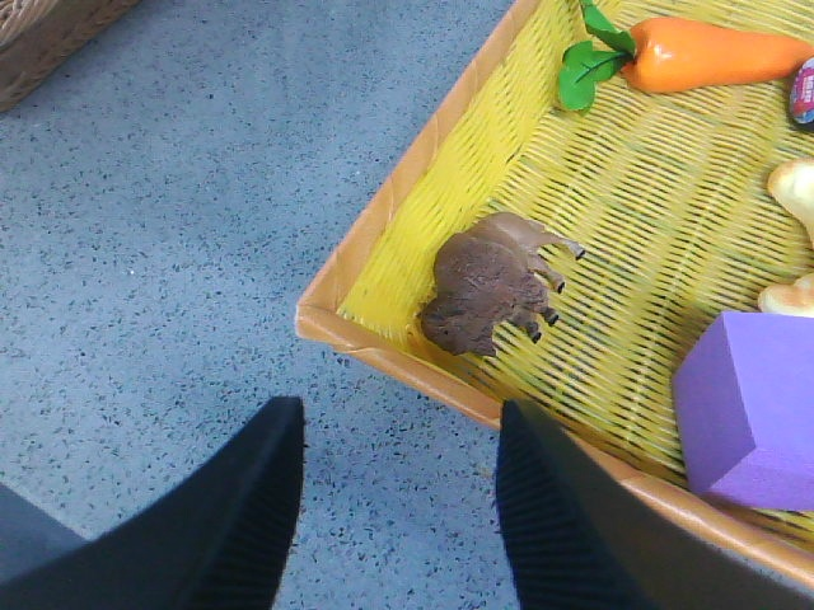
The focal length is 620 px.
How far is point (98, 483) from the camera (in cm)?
27.0
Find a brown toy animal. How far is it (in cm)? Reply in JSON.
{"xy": [487, 285], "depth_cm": 27.8}
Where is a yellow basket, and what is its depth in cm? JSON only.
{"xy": [654, 178], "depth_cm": 36.4}
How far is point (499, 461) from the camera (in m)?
0.131
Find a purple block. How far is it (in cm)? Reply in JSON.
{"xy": [744, 381], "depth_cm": 23.6}
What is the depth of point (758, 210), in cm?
35.7
